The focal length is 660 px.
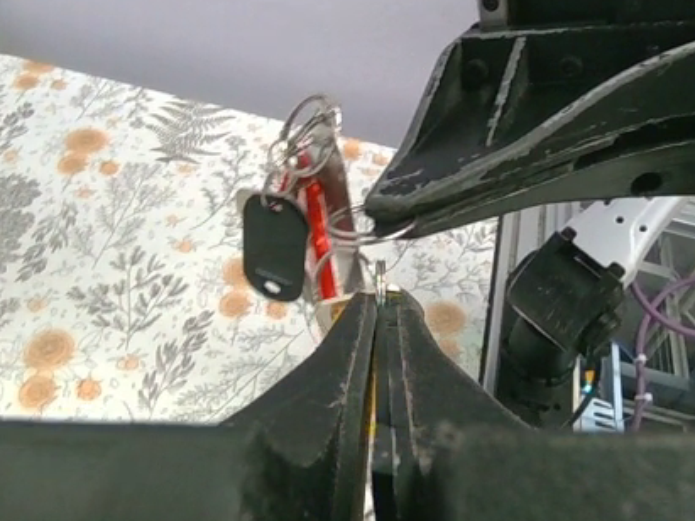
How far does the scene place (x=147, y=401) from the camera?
1.831 feet

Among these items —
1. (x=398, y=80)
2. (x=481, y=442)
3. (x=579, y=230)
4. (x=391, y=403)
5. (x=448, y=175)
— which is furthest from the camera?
(x=398, y=80)

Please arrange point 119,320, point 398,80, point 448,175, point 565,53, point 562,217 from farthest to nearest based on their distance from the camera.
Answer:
point 398,80
point 562,217
point 119,320
point 565,53
point 448,175

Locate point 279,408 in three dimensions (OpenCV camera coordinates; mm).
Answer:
(-8, 18, 84)

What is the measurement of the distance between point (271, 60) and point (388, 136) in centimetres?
17.9

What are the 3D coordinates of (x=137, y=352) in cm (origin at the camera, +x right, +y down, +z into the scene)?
(-18.1, 7.9, 58.8)

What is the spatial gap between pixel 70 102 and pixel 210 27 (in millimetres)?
192

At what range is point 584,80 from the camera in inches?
7.69

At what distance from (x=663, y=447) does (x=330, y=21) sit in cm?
79.1

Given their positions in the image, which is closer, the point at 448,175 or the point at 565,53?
the point at 448,175

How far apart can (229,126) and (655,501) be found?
812 mm

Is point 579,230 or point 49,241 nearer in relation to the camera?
point 579,230

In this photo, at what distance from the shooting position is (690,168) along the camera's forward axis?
0.182 m

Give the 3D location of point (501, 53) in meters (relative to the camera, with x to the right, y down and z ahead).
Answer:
(0.049, -0.066, 0.202)

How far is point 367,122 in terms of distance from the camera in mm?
858

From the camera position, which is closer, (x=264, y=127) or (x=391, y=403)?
(x=391, y=403)

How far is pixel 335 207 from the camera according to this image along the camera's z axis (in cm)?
17.2

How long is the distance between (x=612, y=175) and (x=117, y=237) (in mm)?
577

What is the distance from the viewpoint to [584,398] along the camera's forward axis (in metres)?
0.601

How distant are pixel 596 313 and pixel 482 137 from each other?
356 millimetres

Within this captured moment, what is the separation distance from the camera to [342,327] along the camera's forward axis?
119 mm

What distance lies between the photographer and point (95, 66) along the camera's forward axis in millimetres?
896

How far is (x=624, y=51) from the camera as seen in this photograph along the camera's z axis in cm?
18.6
